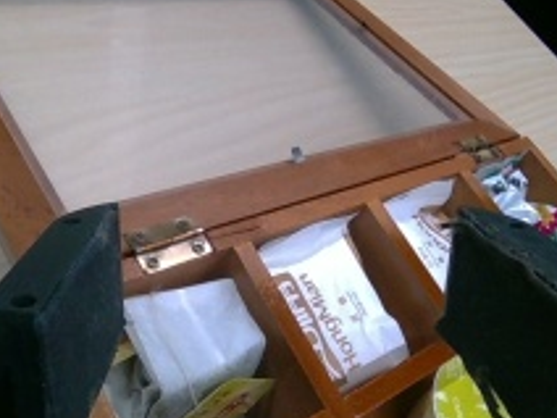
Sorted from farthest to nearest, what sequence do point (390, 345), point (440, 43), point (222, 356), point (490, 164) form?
point (440, 43), point (490, 164), point (390, 345), point (222, 356)

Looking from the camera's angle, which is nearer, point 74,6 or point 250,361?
point 250,361

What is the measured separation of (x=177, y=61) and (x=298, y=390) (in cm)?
19.3

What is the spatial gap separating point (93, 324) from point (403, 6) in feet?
1.408

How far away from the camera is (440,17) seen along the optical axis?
0.471 m

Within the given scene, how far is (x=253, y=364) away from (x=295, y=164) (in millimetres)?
85

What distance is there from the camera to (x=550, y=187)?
29.6cm

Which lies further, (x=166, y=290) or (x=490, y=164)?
(x=490, y=164)

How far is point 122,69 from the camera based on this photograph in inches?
10.81

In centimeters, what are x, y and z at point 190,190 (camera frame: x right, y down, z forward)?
(-3.0, -0.6, 19.1)

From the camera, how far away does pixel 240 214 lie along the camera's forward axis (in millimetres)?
190

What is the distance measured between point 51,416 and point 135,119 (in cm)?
20.5

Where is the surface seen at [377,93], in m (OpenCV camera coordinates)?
(0.061, -0.072, 0.363)

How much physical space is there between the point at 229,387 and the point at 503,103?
354 mm

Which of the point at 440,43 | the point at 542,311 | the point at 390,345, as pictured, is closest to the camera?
the point at 542,311

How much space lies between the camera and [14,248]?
151 millimetres

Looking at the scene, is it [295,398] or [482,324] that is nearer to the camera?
[482,324]

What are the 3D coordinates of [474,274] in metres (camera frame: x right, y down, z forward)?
(0.031, 0.011, 0.093)

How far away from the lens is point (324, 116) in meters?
0.324

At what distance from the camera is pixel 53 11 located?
0.276m

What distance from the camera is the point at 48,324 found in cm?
6.8

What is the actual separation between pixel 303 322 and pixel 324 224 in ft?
0.120

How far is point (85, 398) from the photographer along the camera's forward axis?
0.080 metres
